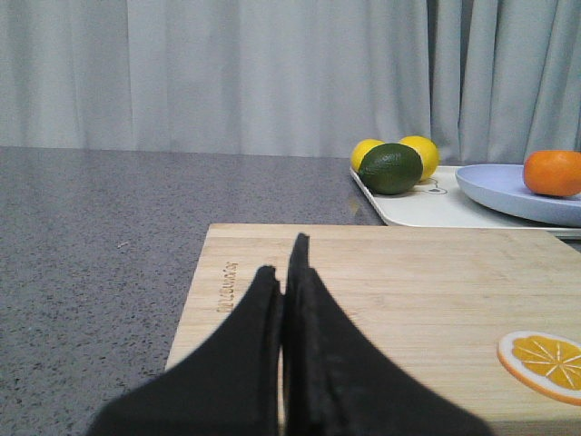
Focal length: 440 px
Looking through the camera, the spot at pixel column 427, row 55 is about 74.2 centimeters away.
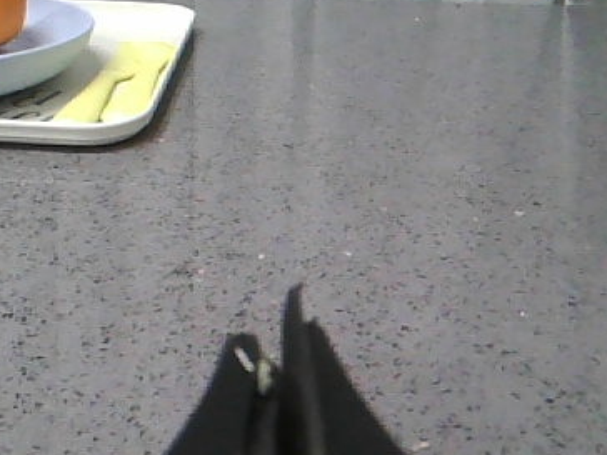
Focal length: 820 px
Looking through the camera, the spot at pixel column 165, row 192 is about 36.7 centimeters away.
